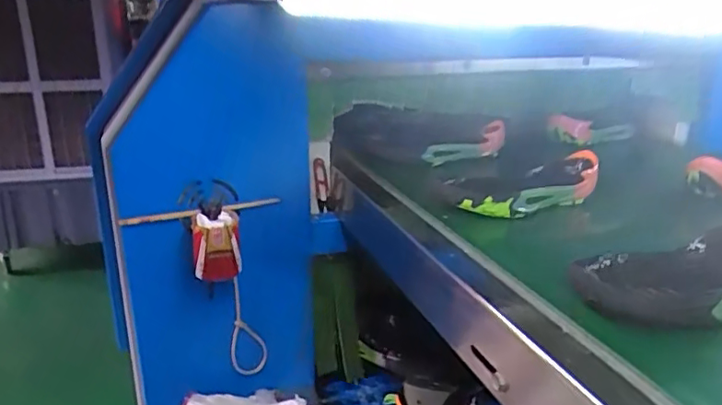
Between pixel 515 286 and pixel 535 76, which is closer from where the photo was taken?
pixel 515 286

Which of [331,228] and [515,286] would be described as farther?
[331,228]

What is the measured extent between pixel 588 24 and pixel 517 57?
0.129 m

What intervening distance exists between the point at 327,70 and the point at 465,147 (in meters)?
0.252

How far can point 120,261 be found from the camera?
0.890 m

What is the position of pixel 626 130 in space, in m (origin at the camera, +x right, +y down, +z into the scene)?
(0.472, -0.128, 1.044)

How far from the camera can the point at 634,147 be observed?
1.080 metres

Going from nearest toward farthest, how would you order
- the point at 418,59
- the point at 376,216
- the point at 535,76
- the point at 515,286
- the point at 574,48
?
the point at 515,286 < the point at 376,216 < the point at 418,59 < the point at 574,48 < the point at 535,76

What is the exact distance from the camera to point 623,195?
1.125 metres

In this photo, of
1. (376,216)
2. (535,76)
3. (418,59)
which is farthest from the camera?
(535,76)

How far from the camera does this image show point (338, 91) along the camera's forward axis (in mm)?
905

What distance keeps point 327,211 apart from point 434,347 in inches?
11.55

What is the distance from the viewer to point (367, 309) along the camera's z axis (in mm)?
1041

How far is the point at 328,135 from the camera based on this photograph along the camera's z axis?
0.964 m

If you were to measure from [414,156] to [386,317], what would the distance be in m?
0.285

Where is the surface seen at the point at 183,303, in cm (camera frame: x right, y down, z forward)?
(-27.6, 15.7, 91.4)

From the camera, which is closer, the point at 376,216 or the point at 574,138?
the point at 376,216

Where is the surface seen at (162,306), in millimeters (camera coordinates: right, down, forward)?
(-310, 162, 916)

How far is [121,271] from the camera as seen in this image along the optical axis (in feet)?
2.966

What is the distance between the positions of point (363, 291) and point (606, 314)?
57.3 centimetres

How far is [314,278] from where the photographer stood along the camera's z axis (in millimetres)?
981

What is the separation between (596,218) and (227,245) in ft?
2.384

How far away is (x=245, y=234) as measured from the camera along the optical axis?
95.7 cm
